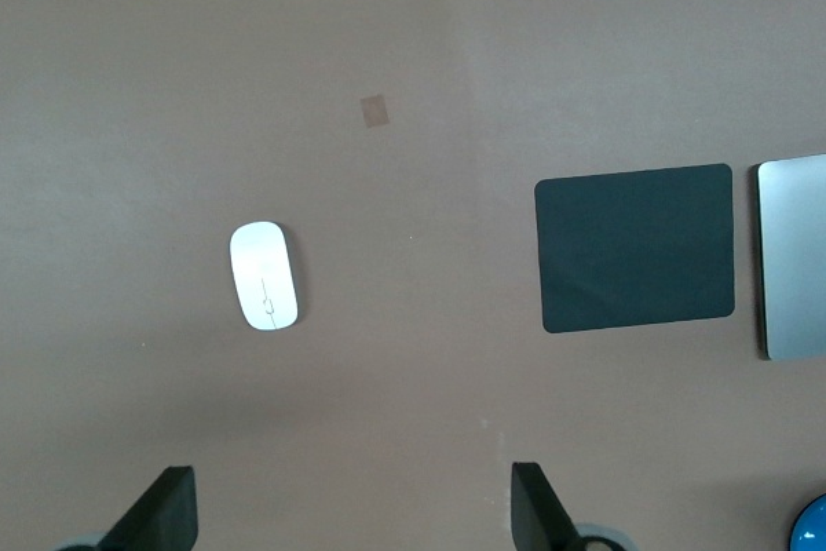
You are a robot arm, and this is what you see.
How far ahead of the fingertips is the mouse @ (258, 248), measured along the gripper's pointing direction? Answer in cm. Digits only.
38.8
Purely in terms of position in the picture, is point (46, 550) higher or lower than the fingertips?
Lower.
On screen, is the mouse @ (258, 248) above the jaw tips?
Yes.
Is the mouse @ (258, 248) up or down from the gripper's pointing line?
up
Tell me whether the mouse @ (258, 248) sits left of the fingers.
Yes.
